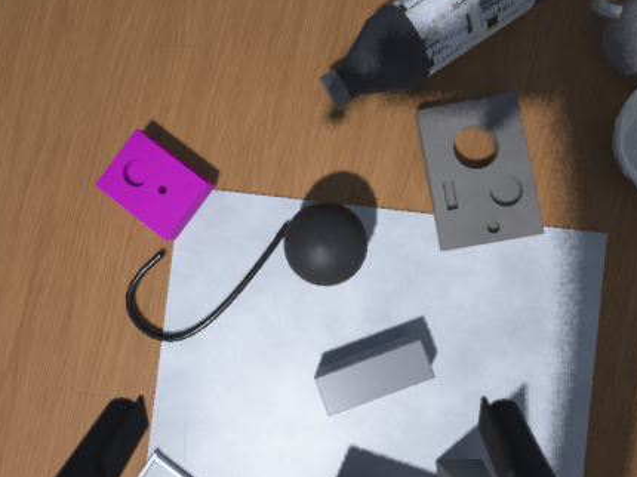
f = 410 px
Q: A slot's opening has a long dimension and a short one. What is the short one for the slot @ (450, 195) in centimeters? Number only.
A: 1
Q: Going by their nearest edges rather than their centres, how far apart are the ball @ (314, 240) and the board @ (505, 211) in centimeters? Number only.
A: 6
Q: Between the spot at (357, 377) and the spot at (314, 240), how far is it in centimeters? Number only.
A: 12
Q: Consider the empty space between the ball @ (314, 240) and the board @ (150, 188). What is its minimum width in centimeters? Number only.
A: 8
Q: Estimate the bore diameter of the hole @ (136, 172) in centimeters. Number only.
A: 2
